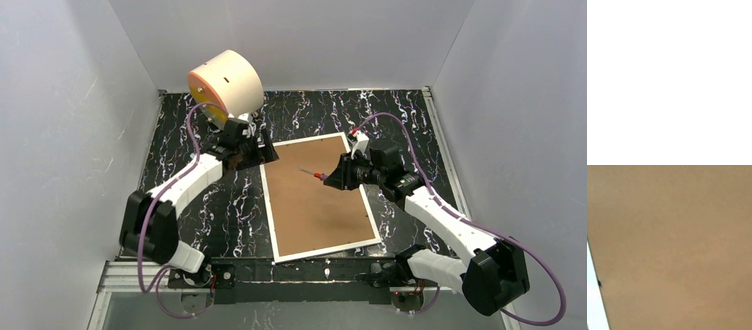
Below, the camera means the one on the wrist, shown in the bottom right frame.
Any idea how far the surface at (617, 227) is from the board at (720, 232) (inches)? 3.6
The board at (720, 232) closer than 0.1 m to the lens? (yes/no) No
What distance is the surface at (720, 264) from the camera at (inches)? 10.9
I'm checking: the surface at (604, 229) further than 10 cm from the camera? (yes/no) Yes
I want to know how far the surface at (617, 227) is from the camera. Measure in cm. 23.3
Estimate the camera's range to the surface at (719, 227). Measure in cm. 27.3
